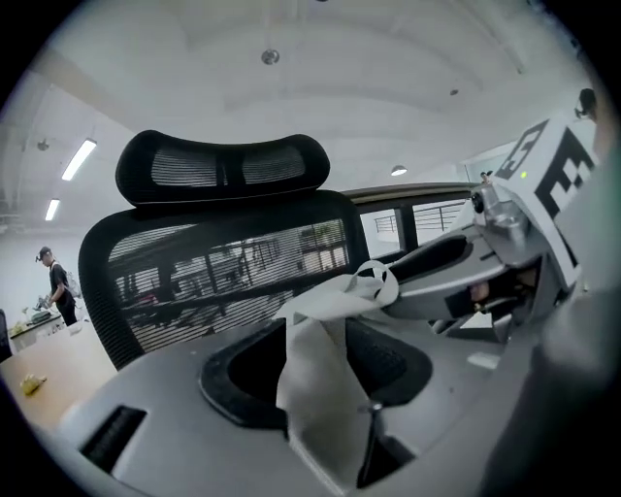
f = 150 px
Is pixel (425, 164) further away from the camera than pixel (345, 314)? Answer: Yes
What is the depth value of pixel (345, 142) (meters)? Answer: The camera is 3.87 m from pixel (345, 142).
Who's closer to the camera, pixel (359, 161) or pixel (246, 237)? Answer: The nearer one is pixel (246, 237).
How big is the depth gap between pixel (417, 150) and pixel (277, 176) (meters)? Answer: 3.68 m more distance.
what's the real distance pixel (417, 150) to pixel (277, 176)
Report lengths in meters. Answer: They're about 6.21 m apart.
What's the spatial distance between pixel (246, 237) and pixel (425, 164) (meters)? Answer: Looks like 6.30 m.
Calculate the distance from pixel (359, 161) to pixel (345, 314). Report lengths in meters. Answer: Roughly 6.09 m.
